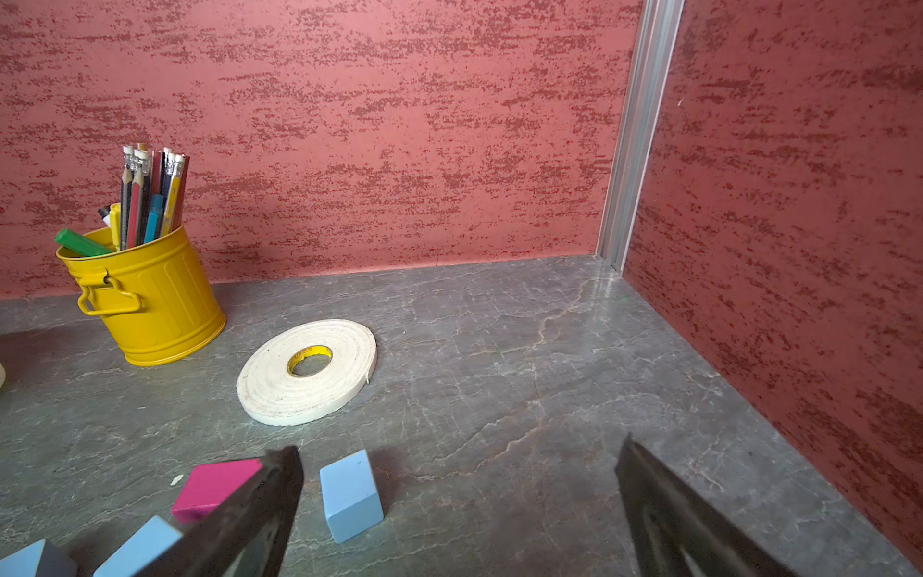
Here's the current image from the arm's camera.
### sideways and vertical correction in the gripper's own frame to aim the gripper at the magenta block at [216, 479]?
0.160 m left, 0.118 m down

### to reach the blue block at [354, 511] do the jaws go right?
no

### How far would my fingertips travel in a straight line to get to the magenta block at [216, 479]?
0.213 m

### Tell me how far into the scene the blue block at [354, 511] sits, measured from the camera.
0.189 m

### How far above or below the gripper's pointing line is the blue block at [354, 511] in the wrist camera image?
0.108 m down

